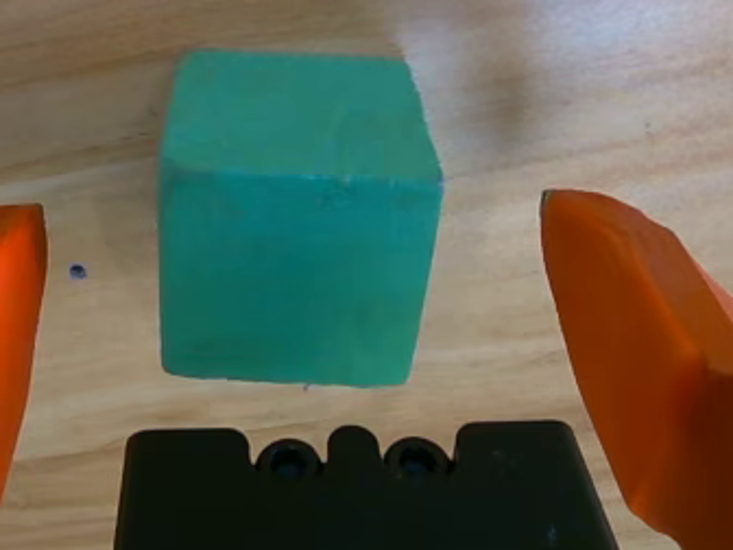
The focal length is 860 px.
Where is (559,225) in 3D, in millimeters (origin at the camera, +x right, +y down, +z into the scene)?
(29, -8, 136)

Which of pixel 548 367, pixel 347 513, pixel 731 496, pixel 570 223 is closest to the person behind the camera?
pixel 347 513

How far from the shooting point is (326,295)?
13.1cm

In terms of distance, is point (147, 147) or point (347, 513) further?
point (147, 147)

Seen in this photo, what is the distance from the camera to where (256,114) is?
5.14 inches

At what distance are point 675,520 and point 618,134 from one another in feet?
0.260

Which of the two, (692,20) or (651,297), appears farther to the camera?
(692,20)

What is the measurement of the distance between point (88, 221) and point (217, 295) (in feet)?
0.173

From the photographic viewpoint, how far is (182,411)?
0.203 metres

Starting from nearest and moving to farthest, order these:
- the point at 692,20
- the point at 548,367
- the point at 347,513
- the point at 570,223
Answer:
the point at 347,513 → the point at 570,223 → the point at 692,20 → the point at 548,367

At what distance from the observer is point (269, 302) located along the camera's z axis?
0.428ft

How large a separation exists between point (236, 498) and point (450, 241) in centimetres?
11.1

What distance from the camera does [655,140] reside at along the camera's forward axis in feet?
0.550

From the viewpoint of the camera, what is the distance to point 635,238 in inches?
4.79

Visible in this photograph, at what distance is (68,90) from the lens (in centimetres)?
14.9

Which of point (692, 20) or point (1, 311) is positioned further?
point (692, 20)

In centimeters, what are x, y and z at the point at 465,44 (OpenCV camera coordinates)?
(1.7, -4.1, 15.1)

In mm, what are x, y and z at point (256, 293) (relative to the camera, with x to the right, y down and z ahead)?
(-17, 3, 129)

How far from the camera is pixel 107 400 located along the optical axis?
19.9cm

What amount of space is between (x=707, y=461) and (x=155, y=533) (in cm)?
6.5

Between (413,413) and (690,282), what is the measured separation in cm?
10.5

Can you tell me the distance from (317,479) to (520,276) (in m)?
0.116

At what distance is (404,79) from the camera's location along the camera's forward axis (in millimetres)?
146
